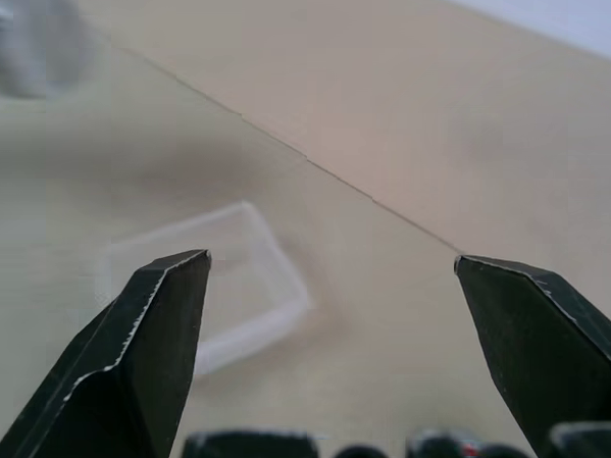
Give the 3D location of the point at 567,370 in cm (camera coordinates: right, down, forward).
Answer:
(4.3, 2.3, 6.5)

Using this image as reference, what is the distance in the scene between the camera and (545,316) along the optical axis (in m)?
0.069

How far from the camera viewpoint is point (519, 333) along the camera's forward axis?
7.6cm

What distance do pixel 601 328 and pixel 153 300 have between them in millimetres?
73

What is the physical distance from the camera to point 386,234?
273mm

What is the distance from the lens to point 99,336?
6.1cm

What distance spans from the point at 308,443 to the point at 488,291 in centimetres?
5.6

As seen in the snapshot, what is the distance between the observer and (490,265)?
0.283 ft

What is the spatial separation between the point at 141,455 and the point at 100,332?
0.072ft

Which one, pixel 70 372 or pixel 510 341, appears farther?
pixel 510 341

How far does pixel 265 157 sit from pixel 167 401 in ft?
0.868

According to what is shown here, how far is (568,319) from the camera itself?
0.064 m

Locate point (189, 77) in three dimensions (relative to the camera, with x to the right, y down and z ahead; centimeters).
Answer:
(-11.6, -15.2, 39.2)

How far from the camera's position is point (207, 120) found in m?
0.349

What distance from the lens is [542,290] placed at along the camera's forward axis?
70mm

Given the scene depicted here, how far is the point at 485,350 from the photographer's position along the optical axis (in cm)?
8.9

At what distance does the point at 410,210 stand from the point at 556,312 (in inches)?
8.89

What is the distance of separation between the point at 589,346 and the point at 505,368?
0.075 feet

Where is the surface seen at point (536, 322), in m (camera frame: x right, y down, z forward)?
(0.042, 0.017, 0.071)
